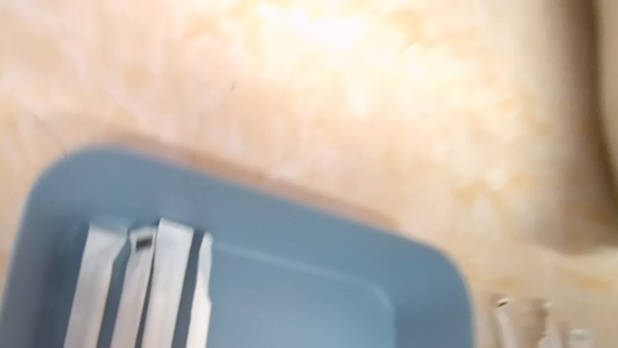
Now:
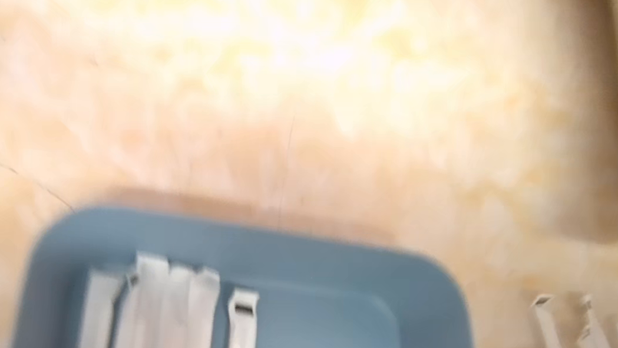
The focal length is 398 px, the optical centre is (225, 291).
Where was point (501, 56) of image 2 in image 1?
[501, 58]
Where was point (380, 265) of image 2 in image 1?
[393, 253]
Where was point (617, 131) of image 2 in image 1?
[587, 150]
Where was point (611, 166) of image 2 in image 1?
[579, 182]
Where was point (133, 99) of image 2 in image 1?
[140, 30]
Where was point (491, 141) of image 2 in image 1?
[485, 142]
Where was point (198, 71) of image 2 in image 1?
[213, 11]
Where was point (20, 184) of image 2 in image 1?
[1, 108]
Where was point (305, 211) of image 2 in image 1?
[314, 187]
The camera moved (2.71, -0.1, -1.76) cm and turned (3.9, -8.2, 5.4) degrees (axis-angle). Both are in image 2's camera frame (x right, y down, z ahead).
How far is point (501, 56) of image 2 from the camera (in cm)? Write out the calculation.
Match in image 1: (501, 58)
Lens distortion: small, but non-square pixels can throw off triangulation
Depth by eye ≈ 29.3 cm
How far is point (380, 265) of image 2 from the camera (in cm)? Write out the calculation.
Match in image 1: (393, 253)
Lens distortion: small
Corrected for the turn = (393, 253) rotated by (-3.9, 8.2, -5.4) degrees = (460, 259)
Shift in x = 460 - 380 = 80 px
Pixels from centre = 460 - 225 = 235 px
Depth = (focal length × move right - pixels from centre × move ahead) / shift = (398 × 2.71 - 235 × (-1.76)) / 80 = (1078.58 - (-413.6)) / 80 = 1492.18 / 80 = 18.7 cm
